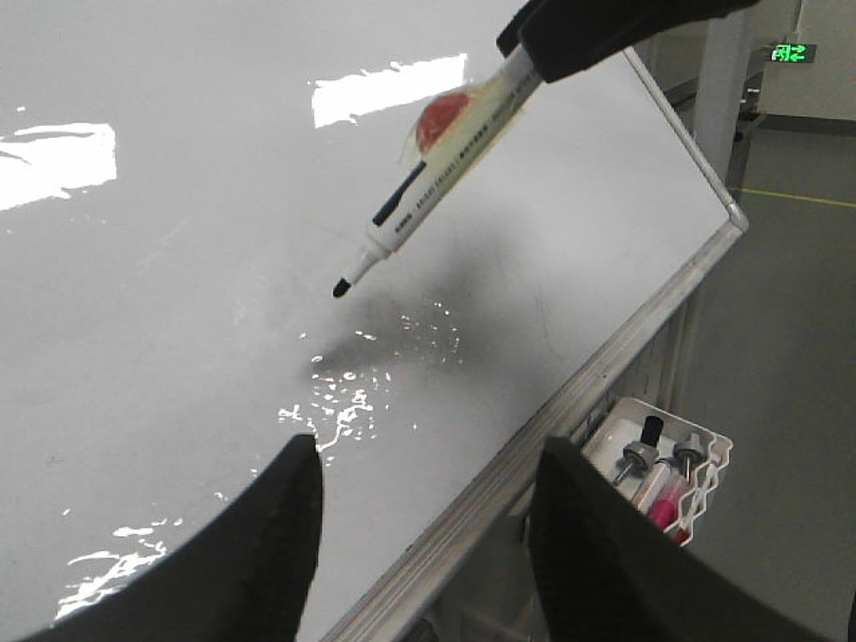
fingertips to the marker at (500, 96) (centimeters): 15.6
